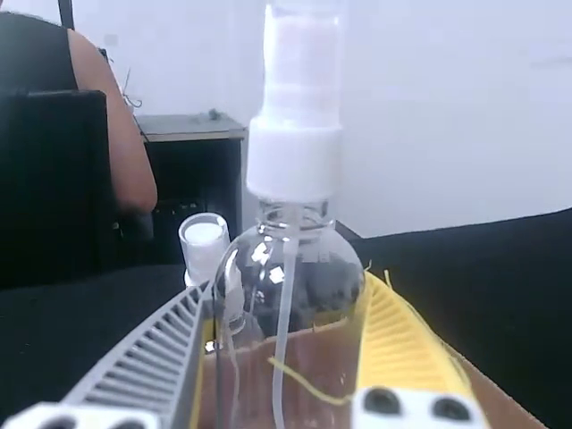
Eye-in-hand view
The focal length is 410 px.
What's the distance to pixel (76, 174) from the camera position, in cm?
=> 61 cm
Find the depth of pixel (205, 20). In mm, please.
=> 1810 mm
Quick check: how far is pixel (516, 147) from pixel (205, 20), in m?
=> 1.50 m
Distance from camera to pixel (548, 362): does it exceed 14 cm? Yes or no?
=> yes
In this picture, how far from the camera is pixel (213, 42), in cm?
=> 184 cm
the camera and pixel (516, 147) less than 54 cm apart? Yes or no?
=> no
